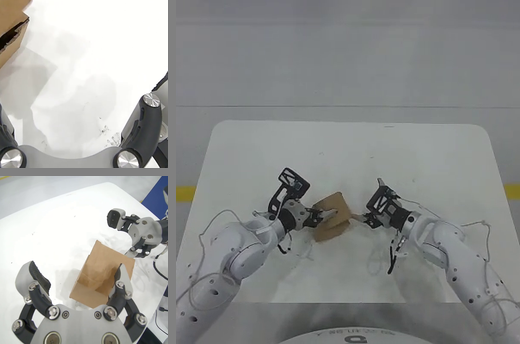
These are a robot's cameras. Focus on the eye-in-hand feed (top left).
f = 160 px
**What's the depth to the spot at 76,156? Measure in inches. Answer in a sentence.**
The distance from the camera to the spot at 76,156 is 7.2 in.

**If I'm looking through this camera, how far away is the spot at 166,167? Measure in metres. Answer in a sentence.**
The range from the camera to the spot at 166,167 is 0.085 m.

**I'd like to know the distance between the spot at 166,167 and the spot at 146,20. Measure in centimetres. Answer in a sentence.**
A straight line from the spot at 166,167 to the spot at 146,20 would be 23.2 cm long.

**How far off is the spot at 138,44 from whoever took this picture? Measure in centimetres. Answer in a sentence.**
Seen from the camera, the spot at 138,44 lies at a depth of 23.8 cm.

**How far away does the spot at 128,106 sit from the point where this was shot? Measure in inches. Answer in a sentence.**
The distance from the camera to the spot at 128,106 is 8.1 in.

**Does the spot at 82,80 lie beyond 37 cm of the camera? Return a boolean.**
false

